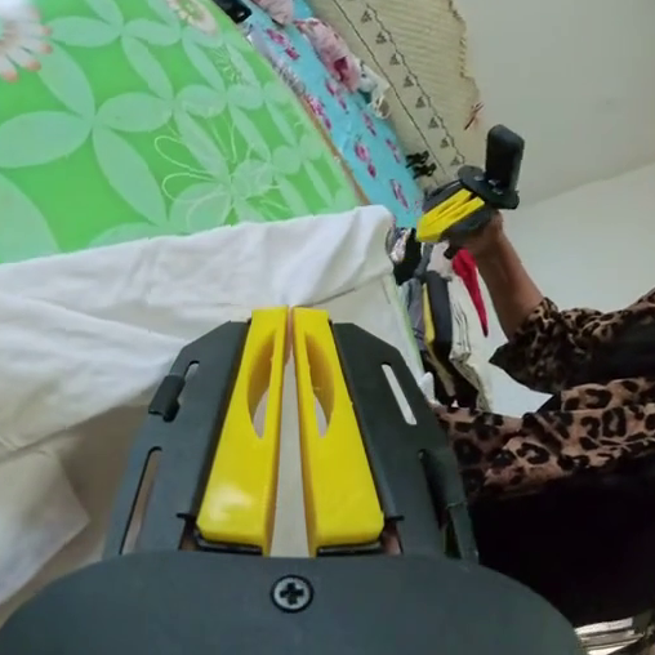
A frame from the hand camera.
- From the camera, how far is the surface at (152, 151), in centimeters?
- Approx. 16.4 centimeters.
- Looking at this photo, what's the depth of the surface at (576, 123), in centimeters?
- Approx. 169.6 centimeters.
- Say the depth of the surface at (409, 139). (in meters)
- Approx. 1.929 meters.
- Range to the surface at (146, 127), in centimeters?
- Approx. 16.3 centimeters.
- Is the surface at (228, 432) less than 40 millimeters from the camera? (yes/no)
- No.
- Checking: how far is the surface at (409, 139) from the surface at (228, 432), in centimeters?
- Approx. 221.1 centimeters.
